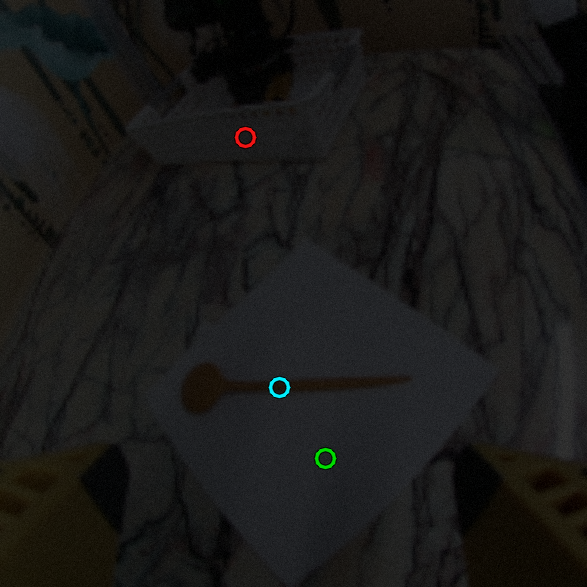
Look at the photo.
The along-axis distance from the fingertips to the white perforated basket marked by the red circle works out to 37 cm.
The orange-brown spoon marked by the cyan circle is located 18 cm from the end effector's fingertips.
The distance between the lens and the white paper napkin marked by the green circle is 23 cm.
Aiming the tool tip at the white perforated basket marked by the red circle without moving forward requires 3 cm to the left and 4 cm up.
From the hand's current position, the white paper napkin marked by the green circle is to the right.
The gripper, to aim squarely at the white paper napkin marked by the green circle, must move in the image down.
